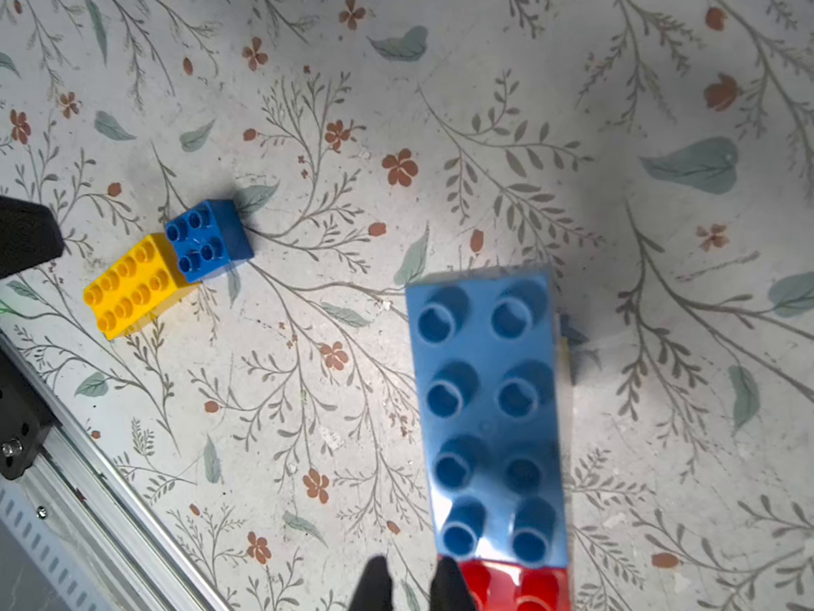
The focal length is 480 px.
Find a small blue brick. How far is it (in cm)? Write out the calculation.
Pixel: (480, 322)
Opposite edges: (477, 278), (504, 561)
Apparent span = sqrt((504 - 477)^2 + (561 - 278)^2) = 284 px
True span: about 6.2 cm
Depth = focal length * true span / apparent span = 480 * 6.2 / 284 = 10.5 cm
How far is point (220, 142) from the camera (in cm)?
25.5
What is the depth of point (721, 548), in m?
0.207
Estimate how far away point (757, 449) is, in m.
0.196
